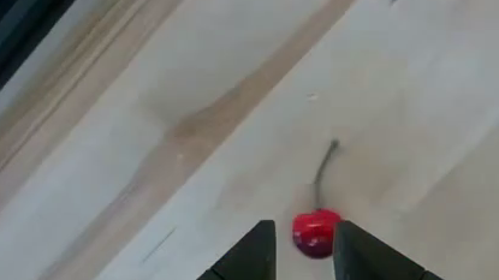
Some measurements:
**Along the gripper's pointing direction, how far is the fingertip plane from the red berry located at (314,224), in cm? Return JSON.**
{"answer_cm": 6.6}

